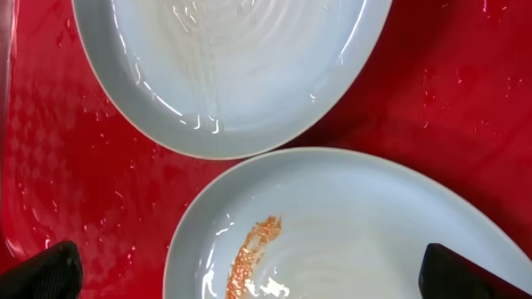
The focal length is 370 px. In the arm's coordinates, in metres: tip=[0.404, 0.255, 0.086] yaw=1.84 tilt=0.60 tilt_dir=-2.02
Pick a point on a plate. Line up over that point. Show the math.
Plate: pixel (343, 215)
Spot straight below the gripper: (337, 192)
Offset right in the picture ~ 0.002 m
Offset up in the picture ~ -0.011 m
Picture right, in the arm's axes = (cos(yaw), sin(yaw)) = (cos(1.84), sin(1.84)) = (-0.266, 0.964)
Picture up, in the arm's axes = (-sin(yaw), cos(yaw)) = (-0.964, -0.266)
Move = offset right * picture right + offset up * picture up = 0.002 * (-0.266, 0.964) + (-0.011) * (-0.964, -0.266) = (0.010, 0.005) m
Goal = tip + move = (0.404, 0.255) + (0.010, 0.005) = (0.414, 0.260) m
Distance to move = sqrt(0.010**2 + 0.005**2) = 0.011 m
Lined up already (within 0.02 m)? 0.011 < 0.02, so yes
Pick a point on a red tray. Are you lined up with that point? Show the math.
Red tray: pixel (480, 102)
Spot straight below the gripper: (337, 192)
Offset right in the picture ~ 0.056 m
Offset up in the picture ~ 0.043 m
Picture right, in the arm's axes = (cos(yaw), sin(yaw)) = (cos(1.84), sin(1.84)) = (-0.266, 0.964)
Picture up, in the arm's axes = (-sin(yaw), cos(yaw)) = (-0.964, -0.266)
Move = offset right * picture right + offset up * picture up = 0.056 * (-0.266, 0.964) + 0.043 * (-0.964, -0.266) = (-0.056, 0.043) m
Goal = tip + move = (0.404, 0.255) + (-0.056, 0.043) = (0.348, 0.298) m
Distance to move = sqrt((-0.056)**2 + 0.043**2) = 0.071 m
Lined up (within 0.02 m)? 0.071 >= 0.02, so no
